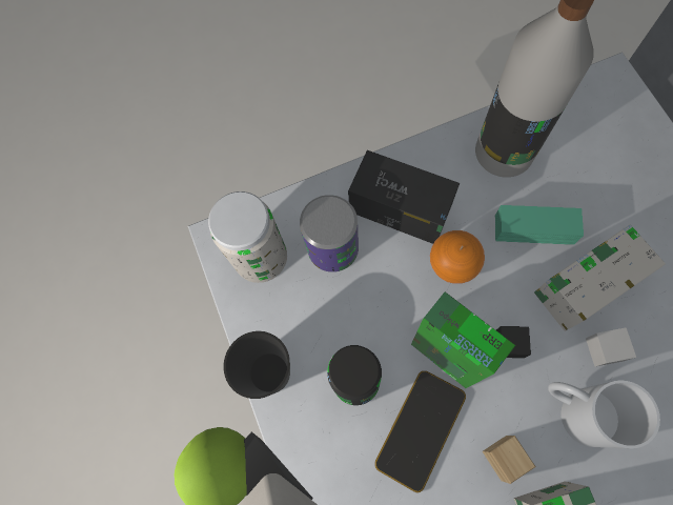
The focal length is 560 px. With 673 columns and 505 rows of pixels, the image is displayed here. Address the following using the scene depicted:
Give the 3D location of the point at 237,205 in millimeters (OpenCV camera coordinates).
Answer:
(-120, -56, 673)

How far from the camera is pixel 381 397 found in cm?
74.2

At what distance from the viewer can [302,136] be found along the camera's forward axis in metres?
1.72

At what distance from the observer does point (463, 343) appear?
0.58m

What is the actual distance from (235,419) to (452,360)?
952 mm

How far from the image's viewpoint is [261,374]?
755 millimetres

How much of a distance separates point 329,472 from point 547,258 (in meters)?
0.42

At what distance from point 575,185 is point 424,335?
1.173ft

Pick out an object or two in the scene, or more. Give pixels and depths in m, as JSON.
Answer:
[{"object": "jar", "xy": [248, 236], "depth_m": 0.660}, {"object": "box", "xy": [598, 278], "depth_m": 0.704}]

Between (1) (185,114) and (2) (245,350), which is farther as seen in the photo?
(1) (185,114)

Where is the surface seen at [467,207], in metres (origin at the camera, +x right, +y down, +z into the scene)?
(0.192, -0.066, 0.820)

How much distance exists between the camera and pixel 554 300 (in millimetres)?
729

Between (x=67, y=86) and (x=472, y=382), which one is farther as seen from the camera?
(x=67, y=86)

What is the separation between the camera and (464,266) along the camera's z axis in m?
0.73

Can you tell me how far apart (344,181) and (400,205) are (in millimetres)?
131

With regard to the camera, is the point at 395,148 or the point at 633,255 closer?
the point at 633,255

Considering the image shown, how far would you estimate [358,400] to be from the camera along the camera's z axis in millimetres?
641

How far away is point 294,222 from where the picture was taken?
827 millimetres
